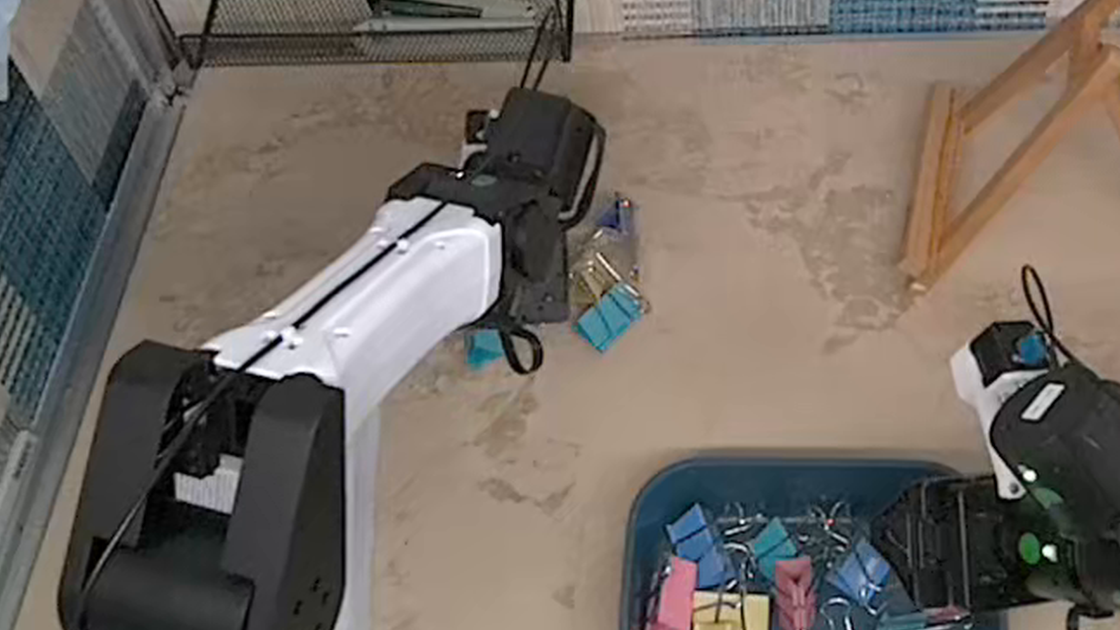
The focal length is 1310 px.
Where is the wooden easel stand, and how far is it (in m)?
(970, 158), 1.094 m
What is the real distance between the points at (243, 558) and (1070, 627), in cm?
40.4
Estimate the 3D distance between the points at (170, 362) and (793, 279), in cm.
60.8
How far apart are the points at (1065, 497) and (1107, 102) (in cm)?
42.4
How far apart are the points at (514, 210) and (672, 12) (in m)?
0.573
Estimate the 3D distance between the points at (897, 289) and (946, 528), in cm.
37.1
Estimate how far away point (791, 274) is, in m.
1.070
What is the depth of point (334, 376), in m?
0.533
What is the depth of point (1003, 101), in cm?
107.2
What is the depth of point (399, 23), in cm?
110.7
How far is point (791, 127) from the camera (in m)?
1.161
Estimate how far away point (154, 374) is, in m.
0.514
